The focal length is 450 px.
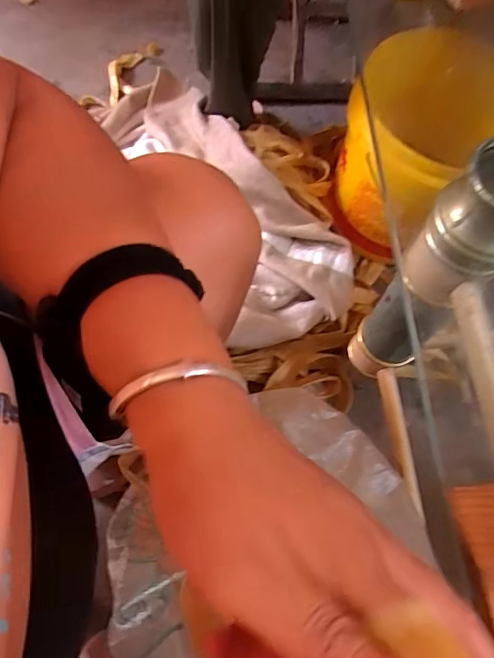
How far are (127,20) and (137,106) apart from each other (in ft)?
1.271

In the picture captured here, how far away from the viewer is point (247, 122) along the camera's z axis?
2.542ft

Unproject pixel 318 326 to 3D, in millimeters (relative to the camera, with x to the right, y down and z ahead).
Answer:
(109, -2, 688)

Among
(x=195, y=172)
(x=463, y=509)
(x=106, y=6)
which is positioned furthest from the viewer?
(x=106, y=6)

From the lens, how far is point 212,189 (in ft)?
1.131

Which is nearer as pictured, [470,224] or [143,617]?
[470,224]

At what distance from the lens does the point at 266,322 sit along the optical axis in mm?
612

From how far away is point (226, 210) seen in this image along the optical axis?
350 millimetres

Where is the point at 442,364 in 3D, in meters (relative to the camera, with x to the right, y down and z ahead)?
(0.307, 0.057, 0.703)

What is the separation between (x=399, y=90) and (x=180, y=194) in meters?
0.525

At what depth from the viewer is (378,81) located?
685mm

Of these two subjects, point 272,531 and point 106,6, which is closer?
point 272,531

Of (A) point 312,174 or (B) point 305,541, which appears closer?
(B) point 305,541

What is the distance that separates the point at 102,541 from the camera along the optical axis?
62.6 cm

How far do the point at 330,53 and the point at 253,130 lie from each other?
0.487m

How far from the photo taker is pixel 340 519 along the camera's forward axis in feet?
0.488

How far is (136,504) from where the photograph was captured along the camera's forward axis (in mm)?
516

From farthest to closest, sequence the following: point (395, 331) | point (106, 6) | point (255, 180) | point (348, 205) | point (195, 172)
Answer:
point (106, 6) > point (348, 205) > point (255, 180) > point (395, 331) > point (195, 172)

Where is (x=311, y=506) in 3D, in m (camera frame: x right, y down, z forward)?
(0.021, 0.058, 0.145)

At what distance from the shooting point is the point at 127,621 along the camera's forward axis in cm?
42.8

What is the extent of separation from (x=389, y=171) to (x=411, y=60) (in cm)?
17.3

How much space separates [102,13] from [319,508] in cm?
130.3

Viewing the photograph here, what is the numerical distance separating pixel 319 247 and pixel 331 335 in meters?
0.135
